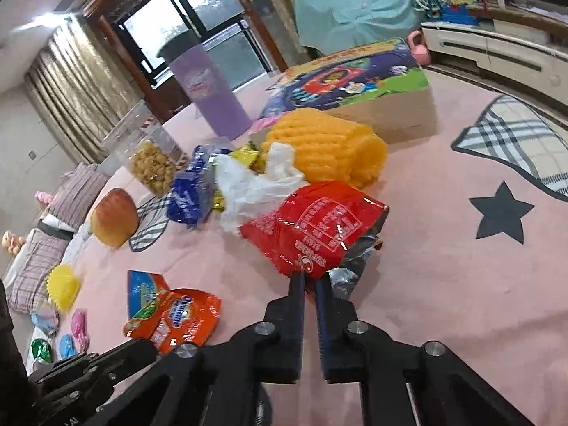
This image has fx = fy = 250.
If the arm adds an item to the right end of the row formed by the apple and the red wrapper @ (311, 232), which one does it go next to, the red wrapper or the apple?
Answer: the red wrapper
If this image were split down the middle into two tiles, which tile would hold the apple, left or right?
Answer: left
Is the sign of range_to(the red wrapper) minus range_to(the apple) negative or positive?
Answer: negative
